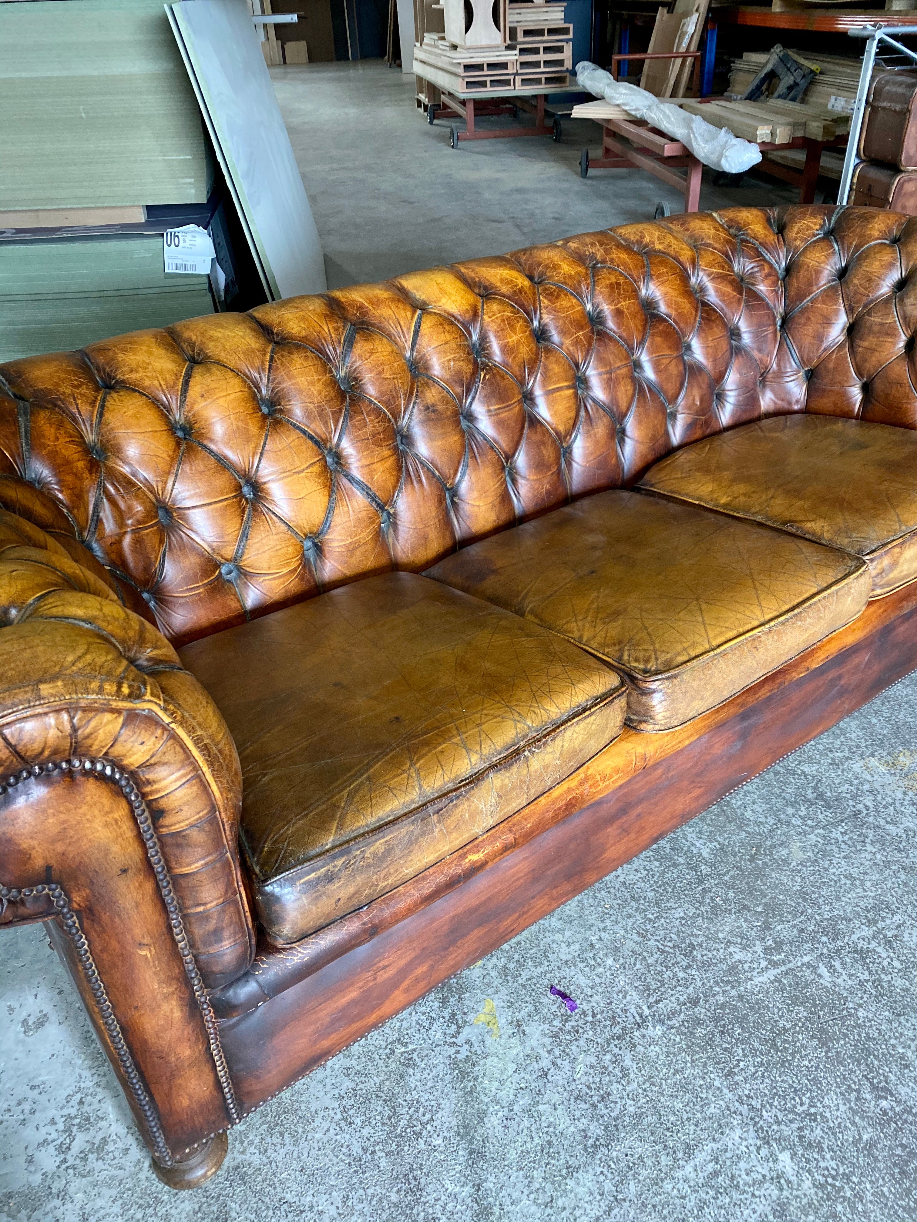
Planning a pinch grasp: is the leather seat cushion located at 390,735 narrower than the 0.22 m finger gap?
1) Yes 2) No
2) No

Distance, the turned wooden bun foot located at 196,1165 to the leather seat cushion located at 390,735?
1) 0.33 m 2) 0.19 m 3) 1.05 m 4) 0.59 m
4) 0.59 m

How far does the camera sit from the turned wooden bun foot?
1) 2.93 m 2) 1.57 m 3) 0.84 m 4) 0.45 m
2) 1.57 m

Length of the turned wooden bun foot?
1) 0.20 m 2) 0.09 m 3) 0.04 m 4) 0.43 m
2) 0.09 m

